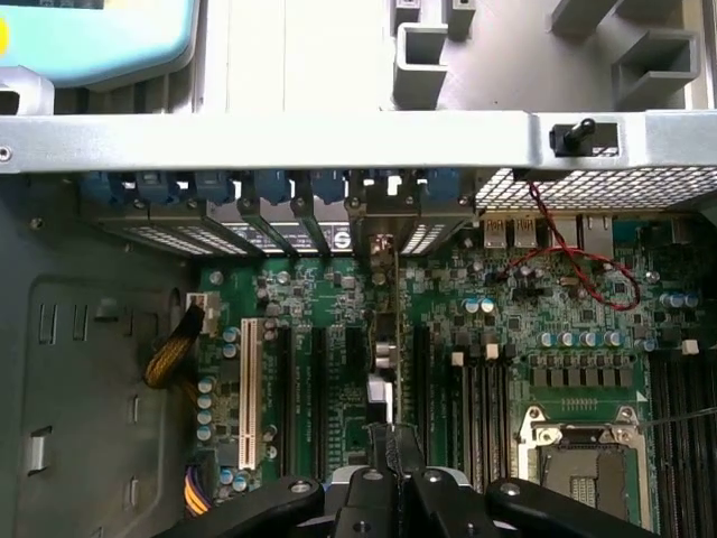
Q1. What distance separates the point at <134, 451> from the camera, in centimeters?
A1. ~21.0 cm

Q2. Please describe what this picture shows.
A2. The picture shows the inside of an open computer chassis with a green circuit board, expansion slots and cables, viewed from above a black gripper.

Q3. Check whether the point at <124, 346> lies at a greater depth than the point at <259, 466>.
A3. no

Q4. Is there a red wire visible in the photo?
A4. Yes, a red wire is visible.

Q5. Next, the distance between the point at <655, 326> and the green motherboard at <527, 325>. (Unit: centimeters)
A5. ~8.0 cm

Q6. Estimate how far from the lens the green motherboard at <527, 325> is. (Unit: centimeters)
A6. ~27.1 cm

